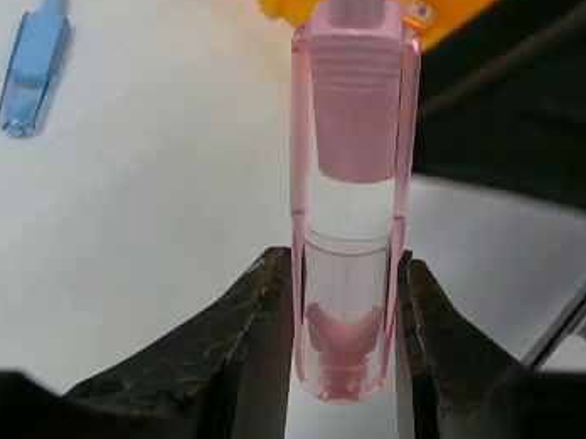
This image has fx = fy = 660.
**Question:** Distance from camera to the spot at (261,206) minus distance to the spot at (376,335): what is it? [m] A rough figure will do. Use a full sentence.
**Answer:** Along the optical axis, the spot at (261,206) lies beyond the spot at (376,335) by 0.24 metres.

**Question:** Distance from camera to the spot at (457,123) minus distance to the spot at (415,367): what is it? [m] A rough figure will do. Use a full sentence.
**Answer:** Along the optical axis, the spot at (457,123) lies beyond the spot at (415,367) by 0.08 metres.

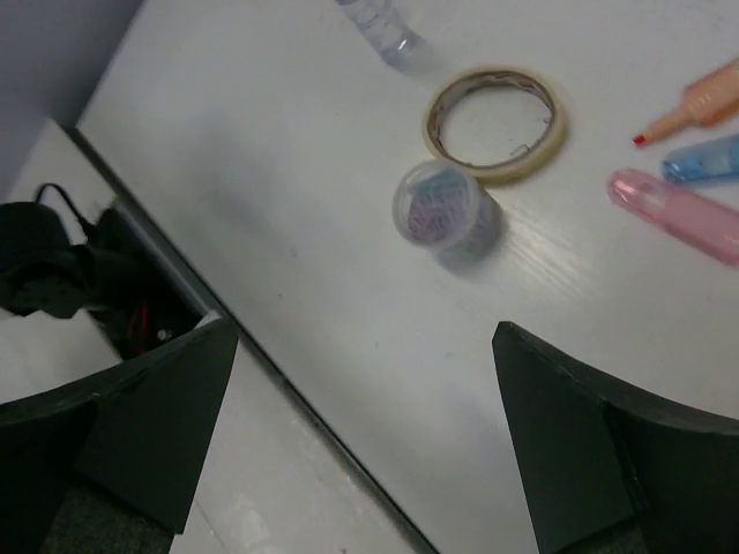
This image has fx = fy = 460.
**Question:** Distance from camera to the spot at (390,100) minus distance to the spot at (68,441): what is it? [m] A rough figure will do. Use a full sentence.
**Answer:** Along the optical axis, the spot at (390,100) lies beyond the spot at (68,441) by 0.30 metres.

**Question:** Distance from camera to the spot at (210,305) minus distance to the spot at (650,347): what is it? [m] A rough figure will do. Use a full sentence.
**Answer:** Along the optical axis, the spot at (210,305) lies beyond the spot at (650,347) by 0.16 metres.

